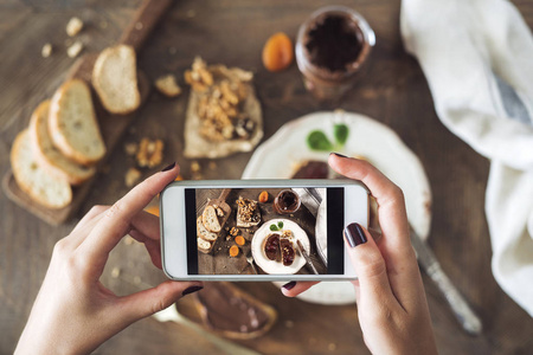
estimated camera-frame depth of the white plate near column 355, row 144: 22.7 inches.
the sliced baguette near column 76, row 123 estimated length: 3.2 inches.
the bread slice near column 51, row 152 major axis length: 3.2 inches.
